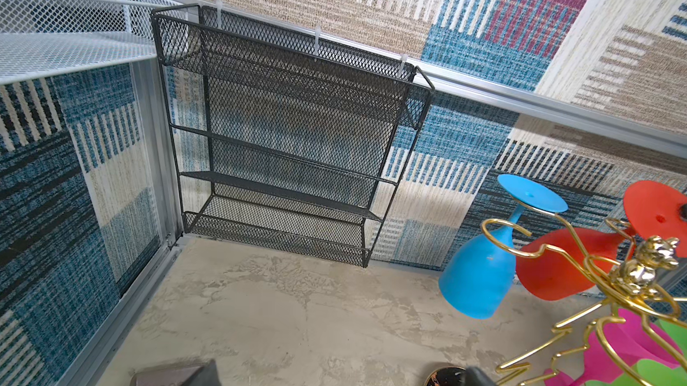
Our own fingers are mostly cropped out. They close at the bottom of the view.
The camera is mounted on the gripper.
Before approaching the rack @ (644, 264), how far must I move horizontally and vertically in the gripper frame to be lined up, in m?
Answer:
0.248m right / 0.038m down
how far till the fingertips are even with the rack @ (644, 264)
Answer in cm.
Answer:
roughly 12.1cm
